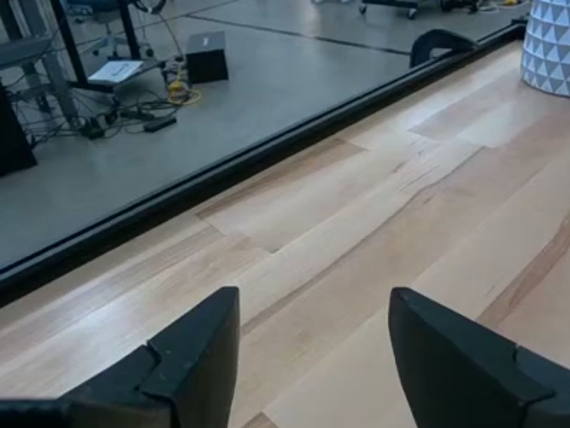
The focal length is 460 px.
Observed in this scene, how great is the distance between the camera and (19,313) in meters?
0.294

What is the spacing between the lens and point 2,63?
7.585 feet

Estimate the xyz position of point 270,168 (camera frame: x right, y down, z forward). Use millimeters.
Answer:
(-13, -41, 424)

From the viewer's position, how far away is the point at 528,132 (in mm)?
436

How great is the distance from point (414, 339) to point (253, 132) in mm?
2445

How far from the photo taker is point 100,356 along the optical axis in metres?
0.260

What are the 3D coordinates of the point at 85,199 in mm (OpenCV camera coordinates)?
(-899, -64, 2054)

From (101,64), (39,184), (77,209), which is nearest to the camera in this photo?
(77,209)

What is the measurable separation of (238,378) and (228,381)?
0.528ft

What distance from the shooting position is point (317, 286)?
29.4 cm

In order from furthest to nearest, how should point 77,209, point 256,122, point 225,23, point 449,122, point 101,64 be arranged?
point 225,23 → point 101,64 → point 256,122 → point 77,209 → point 449,122

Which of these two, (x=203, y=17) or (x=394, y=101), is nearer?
(x=394, y=101)

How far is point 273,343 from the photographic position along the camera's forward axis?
25.9cm

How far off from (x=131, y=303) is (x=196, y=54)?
10.448 ft

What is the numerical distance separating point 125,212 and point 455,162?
0.281 meters

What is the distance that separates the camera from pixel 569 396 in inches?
2.35

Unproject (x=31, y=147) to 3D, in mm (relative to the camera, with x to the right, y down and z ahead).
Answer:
(-1423, -375, 2548)

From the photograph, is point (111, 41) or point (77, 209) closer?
point (77, 209)

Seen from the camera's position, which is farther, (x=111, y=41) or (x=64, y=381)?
(x=111, y=41)

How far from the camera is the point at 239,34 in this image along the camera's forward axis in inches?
163.09

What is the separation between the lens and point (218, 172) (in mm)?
398

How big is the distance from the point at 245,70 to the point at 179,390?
3.474 meters

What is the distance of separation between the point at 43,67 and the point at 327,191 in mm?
2771
